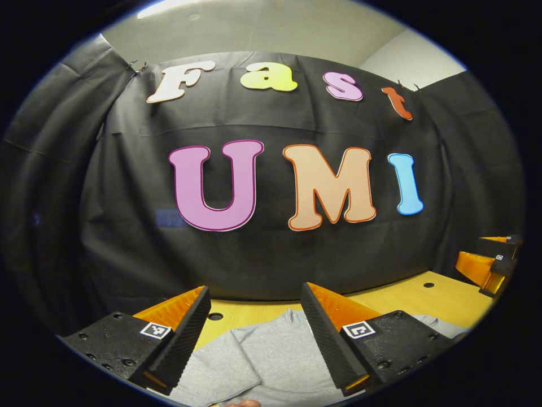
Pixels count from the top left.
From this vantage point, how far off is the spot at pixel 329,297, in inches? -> 4 inches
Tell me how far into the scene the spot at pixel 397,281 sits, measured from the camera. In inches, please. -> 23 inches
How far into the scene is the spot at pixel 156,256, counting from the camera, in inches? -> 21 inches
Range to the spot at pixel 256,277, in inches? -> 23 inches
